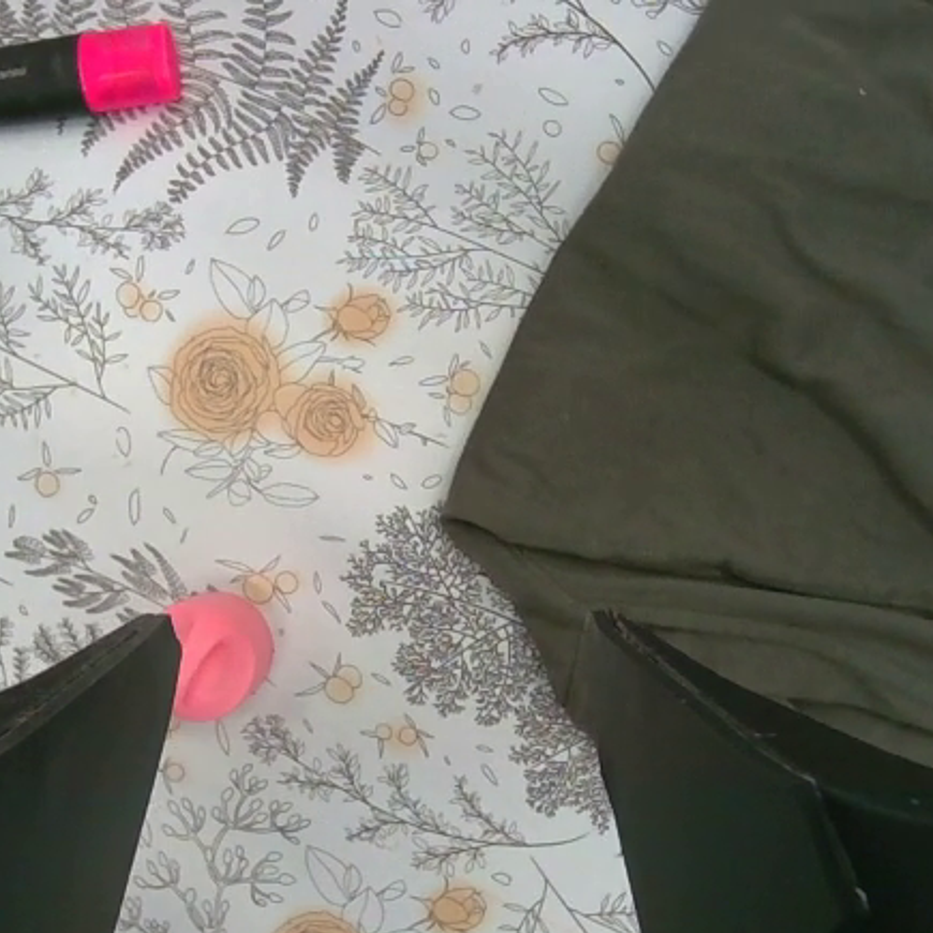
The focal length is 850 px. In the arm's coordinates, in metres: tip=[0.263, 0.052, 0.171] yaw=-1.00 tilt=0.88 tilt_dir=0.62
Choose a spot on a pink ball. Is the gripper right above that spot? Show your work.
Pink ball: at (219, 650)
Where the gripper would land: (409, 581)
Gap right in the picture ~ -0.062 m
Gap up in the picture ~ -0.022 m
Picture right, in the arm's axes = (cos(yaw), sin(yaw)) = (cos(-1.00), sin(-1.00)) = (0.540, -0.841)
Picture up, in the arm's axes = (-sin(yaw), cos(yaw)) = (0.841, 0.540)
Move = gap right * picture right + gap up * picture up = -0.062 * (0.540, -0.841) + (-0.022) * (0.841, 0.540) = (-0.052, 0.040) m
Goal = tip + move = (0.263, 0.052) + (-0.052, 0.040) = (0.211, 0.092) m
Length of the move = sqrt((-0.052)**2 + 0.040**2) = 0.066 m
Lined up (within 0.02 m)? 0.066 >= 0.02, so no
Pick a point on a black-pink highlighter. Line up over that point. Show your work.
Black-pink highlighter: at (33, 82)
Where the gripper would land: (409, 581)
Gap right in the picture ~ -0.134 m
Gap up in the picture ~ 0.178 m
Picture right, in the arm's axes = (cos(yaw), sin(yaw)) = (cos(-1.00), sin(-1.00)) = (0.540, -0.841)
Picture up, in the arm's axes = (-sin(yaw), cos(yaw)) = (0.841, 0.540)
Move = gap right * picture right + gap up * picture up = -0.134 * (0.540, -0.841) + 0.178 * (0.841, 0.540) = (0.077, 0.209) m
Goal = tip + move = (0.263, 0.052) + (0.077, 0.209) = (0.340, 0.261) m
Length of the move = sqrt(0.077**2 + 0.209**2) = 0.223 m
Lined up before the move (within 0.02 m)? 0.223 >= 0.02, so no
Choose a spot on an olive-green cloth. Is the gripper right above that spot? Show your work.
Olive-green cloth: at (816, 365)
Where the gripper would land: (409, 581)
Gap right in the picture ~ 0.132 m
Gap up in the picture ~ 0.073 m
Picture right, in the arm's axes = (cos(yaw), sin(yaw)) = (cos(-1.00), sin(-1.00)) = (0.540, -0.841)
Picture up, in the arm's axes = (-sin(yaw), cos(yaw)) = (0.841, 0.540)
Move = gap right * picture right + gap up * picture up = 0.132 * (0.540, -0.841) + 0.073 * (0.841, 0.540) = (0.133, -0.072) m
Goal = tip + move = (0.263, 0.052) + (0.133, -0.072) = (0.396, -0.020) m
Length of the move = sqrt(0.133**2 + (-0.072)**2) = 0.151 m
Lined up (within 0.02 m)? 0.151 >= 0.02, so no
